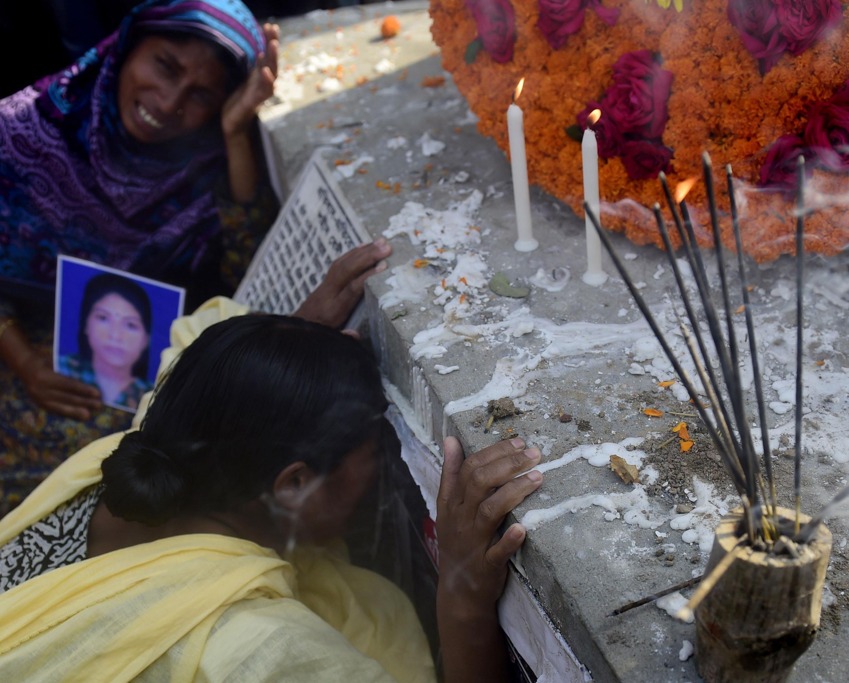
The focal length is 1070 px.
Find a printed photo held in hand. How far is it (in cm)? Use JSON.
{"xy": [111, 329], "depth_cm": 127.3}
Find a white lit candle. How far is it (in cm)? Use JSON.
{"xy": [593, 201], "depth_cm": 88.3}
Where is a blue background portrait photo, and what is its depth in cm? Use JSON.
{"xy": [153, 290], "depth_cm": 126.8}
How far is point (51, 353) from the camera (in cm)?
127.7
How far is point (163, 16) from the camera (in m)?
1.225
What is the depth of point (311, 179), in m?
1.178
